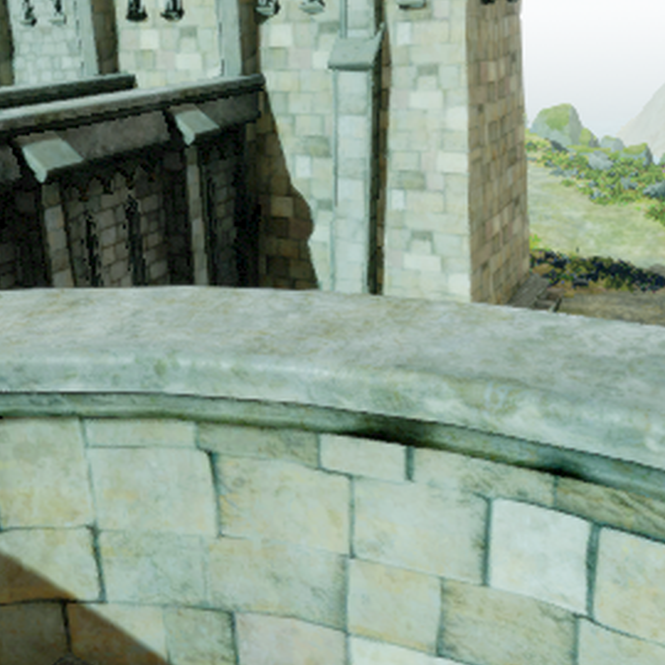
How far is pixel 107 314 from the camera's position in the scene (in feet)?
11.2

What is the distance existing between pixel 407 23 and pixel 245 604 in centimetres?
1200

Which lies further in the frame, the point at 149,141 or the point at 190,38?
the point at 190,38

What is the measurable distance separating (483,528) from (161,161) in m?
11.3

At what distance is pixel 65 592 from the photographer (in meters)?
3.62

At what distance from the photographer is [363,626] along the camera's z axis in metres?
3.42

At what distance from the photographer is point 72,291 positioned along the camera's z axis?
369cm

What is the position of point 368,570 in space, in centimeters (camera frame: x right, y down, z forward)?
(13, 96, 330)

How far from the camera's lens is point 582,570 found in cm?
293

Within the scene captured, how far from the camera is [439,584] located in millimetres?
3205

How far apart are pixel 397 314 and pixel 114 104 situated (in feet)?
31.0

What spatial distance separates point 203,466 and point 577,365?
1539 mm

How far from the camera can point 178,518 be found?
343cm

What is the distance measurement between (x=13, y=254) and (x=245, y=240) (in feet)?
18.4

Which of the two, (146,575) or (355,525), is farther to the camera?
(146,575)

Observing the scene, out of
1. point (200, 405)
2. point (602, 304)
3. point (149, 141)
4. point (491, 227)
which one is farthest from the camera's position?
point (602, 304)

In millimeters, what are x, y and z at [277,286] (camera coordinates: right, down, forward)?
(-1183, -969, 16225)

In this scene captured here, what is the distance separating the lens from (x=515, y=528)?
299 cm

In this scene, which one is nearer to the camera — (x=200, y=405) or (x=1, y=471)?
(x=200, y=405)

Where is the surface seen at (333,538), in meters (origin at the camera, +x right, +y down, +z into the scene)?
(-0.01, 0.84, 3.30)

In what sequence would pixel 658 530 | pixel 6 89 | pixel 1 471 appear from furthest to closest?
pixel 6 89, pixel 1 471, pixel 658 530

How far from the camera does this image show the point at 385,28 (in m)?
13.5

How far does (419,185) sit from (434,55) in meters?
2.26
